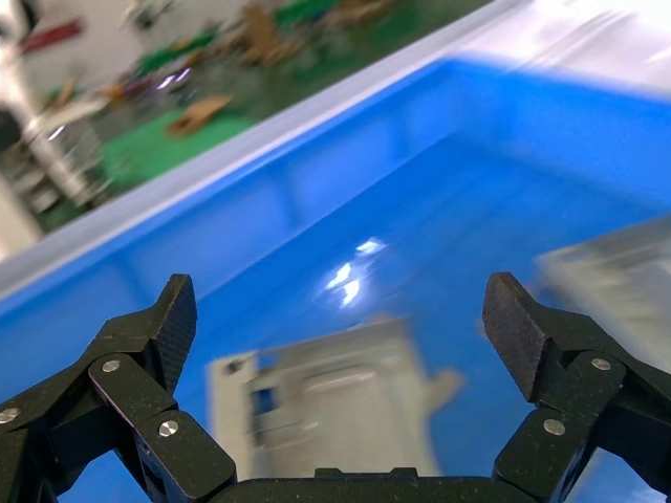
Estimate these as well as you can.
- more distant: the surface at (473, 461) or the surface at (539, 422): The surface at (473, 461).
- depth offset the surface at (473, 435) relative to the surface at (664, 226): -7.4 centimetres.
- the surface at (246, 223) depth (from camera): 35.2 centimetres.
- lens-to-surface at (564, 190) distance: 38.0 centimetres.
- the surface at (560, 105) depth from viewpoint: 37.4 centimetres.
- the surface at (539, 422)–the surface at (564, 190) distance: 33.8 centimetres.
